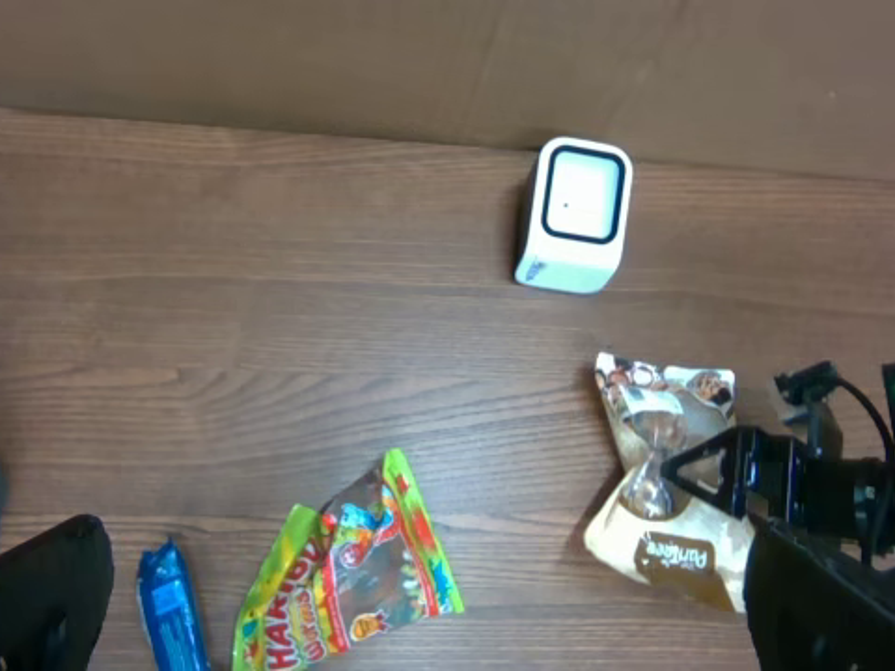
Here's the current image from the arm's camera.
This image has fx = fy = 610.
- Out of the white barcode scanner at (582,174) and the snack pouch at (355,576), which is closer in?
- the snack pouch
